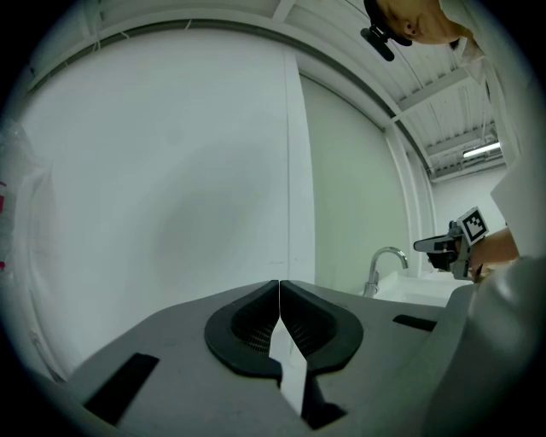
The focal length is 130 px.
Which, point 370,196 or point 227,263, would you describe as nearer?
point 227,263

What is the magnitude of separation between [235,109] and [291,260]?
0.542m

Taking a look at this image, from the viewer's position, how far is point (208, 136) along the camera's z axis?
322mm

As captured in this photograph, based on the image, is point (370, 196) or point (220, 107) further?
point (370, 196)

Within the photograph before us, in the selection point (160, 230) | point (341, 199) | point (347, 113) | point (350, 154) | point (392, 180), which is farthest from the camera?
point (392, 180)

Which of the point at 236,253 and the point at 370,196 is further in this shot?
the point at 370,196

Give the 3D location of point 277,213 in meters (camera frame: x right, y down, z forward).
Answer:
(0.006, -0.014, 0.371)

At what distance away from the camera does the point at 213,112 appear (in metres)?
0.334

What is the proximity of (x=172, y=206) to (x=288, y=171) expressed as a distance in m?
0.350

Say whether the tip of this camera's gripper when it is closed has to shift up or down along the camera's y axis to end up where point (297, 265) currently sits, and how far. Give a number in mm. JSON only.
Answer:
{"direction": "down", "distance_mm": 89}

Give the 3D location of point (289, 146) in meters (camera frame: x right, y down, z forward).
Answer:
(0.049, -0.255, 0.418)

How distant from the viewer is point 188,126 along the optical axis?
301 mm

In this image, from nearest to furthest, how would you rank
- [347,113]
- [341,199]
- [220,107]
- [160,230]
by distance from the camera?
[160,230]
[220,107]
[341,199]
[347,113]

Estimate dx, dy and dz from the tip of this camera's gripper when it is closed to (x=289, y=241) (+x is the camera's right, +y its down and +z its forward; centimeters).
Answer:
(3.3, 1.3, 26.3)

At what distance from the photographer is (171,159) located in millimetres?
277

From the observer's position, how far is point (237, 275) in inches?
12.19

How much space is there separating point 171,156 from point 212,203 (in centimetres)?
18.3

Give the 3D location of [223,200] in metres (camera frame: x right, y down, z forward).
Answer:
(-0.135, -0.048, 0.322)

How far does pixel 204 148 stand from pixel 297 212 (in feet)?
1.103

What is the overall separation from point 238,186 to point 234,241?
150 mm

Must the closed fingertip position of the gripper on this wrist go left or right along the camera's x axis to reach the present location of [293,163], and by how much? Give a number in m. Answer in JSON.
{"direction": "right", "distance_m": 0.054}

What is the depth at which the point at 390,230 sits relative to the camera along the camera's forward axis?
91.8 cm

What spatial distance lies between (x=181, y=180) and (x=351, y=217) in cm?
81.4

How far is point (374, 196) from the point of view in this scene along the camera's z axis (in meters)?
0.867

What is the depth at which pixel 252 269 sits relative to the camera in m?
0.326

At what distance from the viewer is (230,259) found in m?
0.309

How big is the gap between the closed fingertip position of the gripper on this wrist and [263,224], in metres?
0.249
